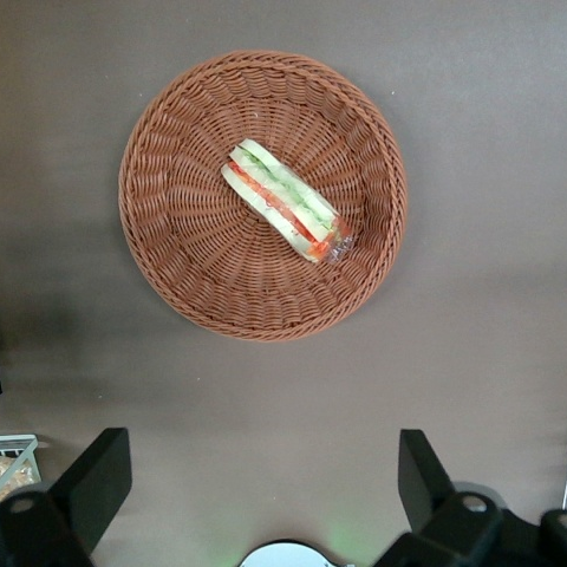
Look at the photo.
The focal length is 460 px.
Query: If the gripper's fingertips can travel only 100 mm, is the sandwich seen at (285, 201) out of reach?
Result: Yes.
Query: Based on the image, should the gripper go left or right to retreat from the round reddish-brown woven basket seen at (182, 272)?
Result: Right.
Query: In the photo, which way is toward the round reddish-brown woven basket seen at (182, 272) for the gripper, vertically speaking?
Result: Up.
